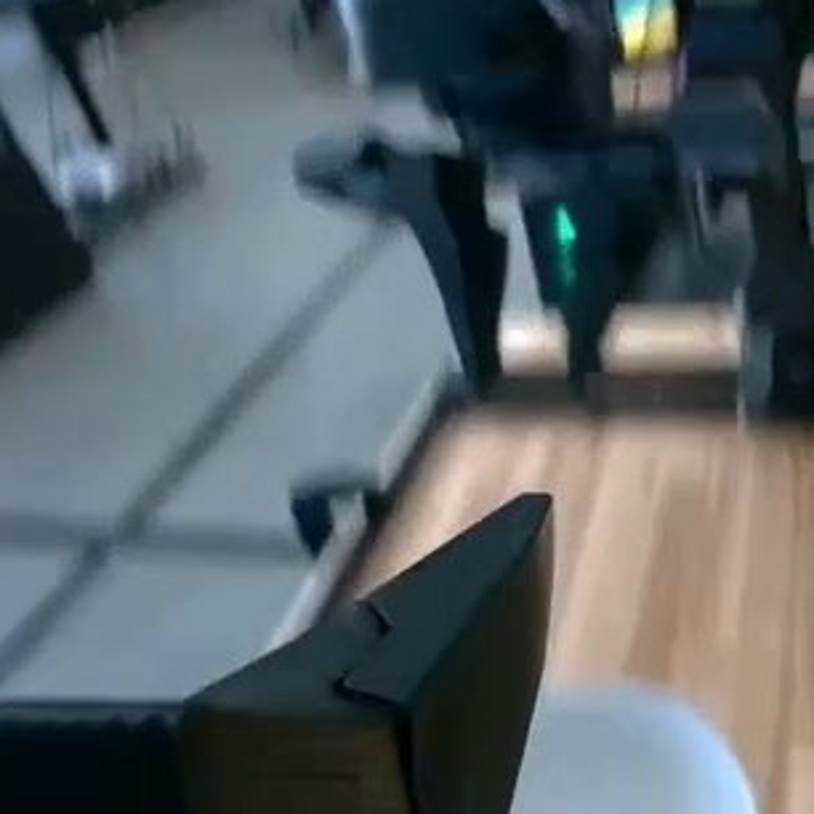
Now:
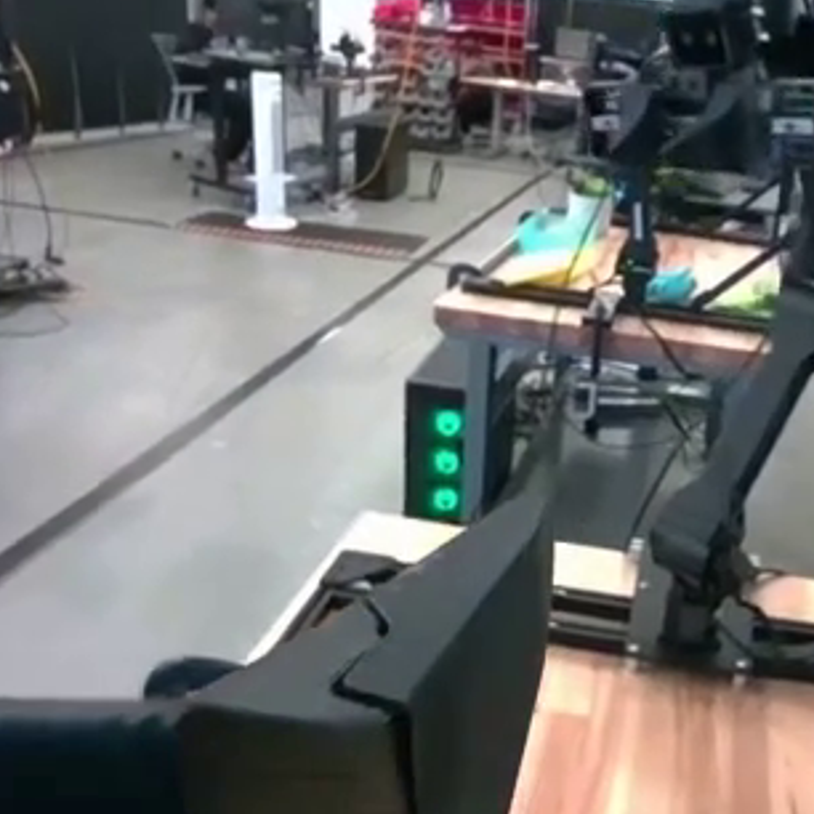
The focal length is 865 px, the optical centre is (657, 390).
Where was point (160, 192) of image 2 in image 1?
[264, 52]
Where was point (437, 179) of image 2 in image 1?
out of view
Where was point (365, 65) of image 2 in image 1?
out of view
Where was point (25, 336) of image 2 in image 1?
[181, 221]
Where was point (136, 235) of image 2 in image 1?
[251, 103]
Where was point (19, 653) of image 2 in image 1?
[246, 496]
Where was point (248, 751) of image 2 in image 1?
on the gripper
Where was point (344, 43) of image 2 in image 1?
out of view
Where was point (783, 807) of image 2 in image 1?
out of view
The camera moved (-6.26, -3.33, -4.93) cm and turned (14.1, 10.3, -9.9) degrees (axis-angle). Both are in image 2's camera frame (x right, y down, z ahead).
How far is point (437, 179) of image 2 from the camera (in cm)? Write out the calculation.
Same point in image 1: out of view, so can't triangulate
Depth: about 607.0 cm
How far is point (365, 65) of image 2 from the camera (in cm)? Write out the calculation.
Same point in image 1: out of view, so can't triangulate
Depth: about 559.4 cm
